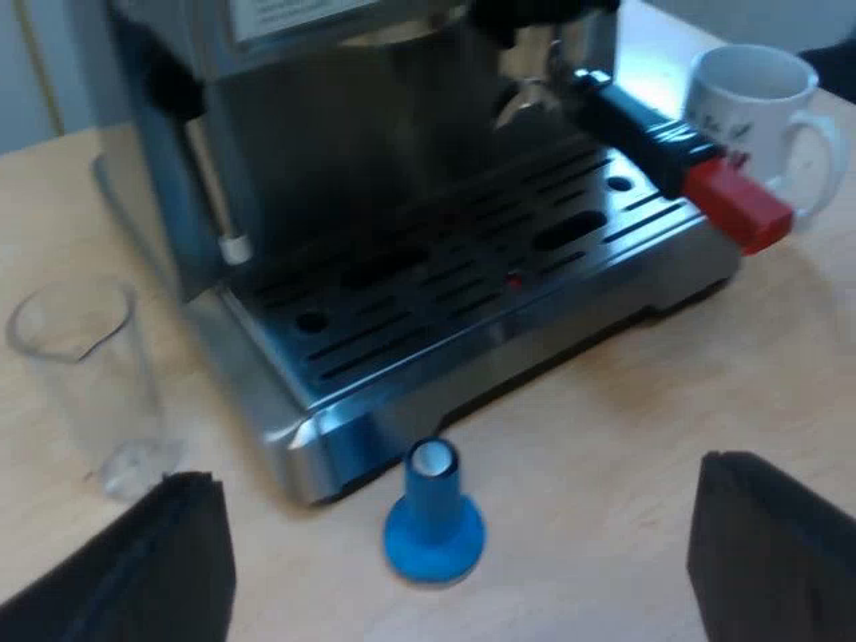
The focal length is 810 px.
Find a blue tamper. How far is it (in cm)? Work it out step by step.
Position in the image: (434, 522)
Opposite edges: (389, 510), (479, 510)
Apparent size = 479 - 389 = 90 px
Physical size ≈ 4.4 cm
Depth = focal length × physical size / apparent size = 810 × 4.4 / 90 = 39.6 cm
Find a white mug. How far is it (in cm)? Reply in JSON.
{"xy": [756, 114], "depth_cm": 52.6}
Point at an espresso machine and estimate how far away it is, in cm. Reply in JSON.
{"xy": [401, 174], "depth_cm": 49.1}
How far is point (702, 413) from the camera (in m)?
0.462
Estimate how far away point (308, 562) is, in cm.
39.7
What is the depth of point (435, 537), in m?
0.375
